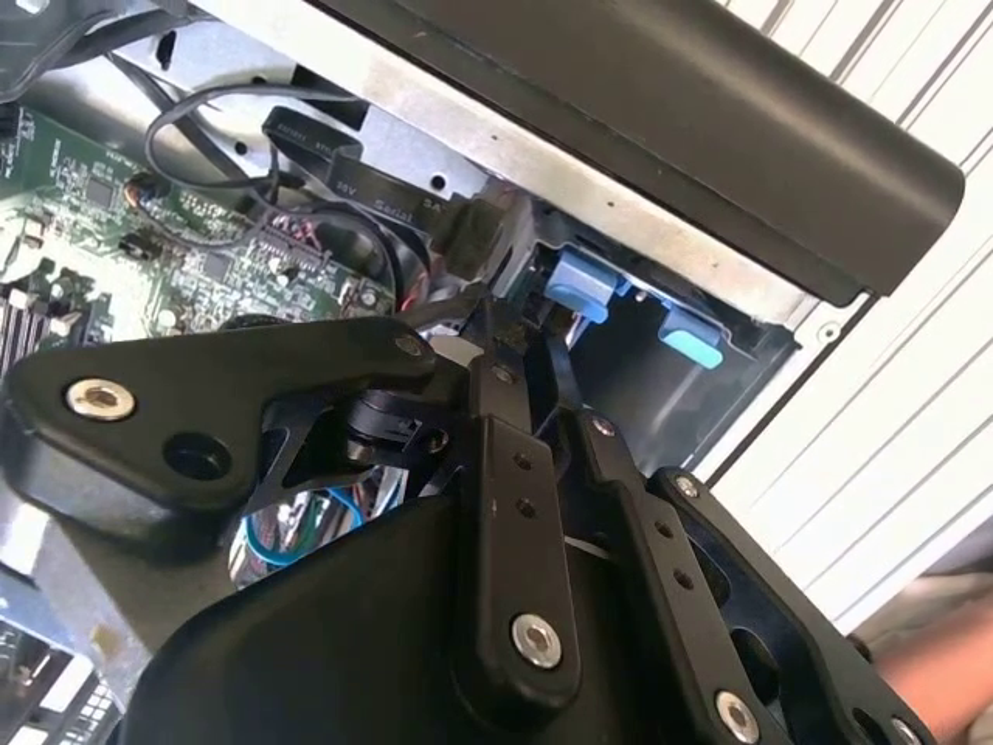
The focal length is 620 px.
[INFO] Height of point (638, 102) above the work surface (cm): 16.7
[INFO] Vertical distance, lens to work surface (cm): 29.8
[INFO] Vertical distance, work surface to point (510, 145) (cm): 16.5
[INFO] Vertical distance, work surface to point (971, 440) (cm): 0.0
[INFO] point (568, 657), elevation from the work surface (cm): 25.4
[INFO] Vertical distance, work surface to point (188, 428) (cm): 23.8
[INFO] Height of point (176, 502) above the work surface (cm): 24.8
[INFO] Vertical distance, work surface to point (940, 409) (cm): 0.0
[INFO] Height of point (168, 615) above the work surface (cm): 25.4
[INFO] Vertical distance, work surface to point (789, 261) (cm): 16.7
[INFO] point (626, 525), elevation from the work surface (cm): 22.8
